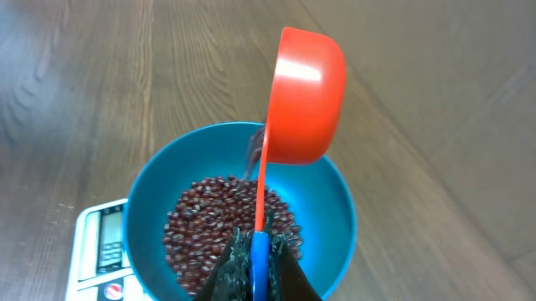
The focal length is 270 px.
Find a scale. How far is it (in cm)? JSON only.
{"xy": [103, 280], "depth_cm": 23.3}
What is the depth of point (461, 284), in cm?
28.3
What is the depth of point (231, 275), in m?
0.064
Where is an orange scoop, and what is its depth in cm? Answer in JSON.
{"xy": [307, 84], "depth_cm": 10.0}
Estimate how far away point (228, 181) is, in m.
0.275
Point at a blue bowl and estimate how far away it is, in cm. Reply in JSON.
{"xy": [205, 154], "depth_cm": 26.1}
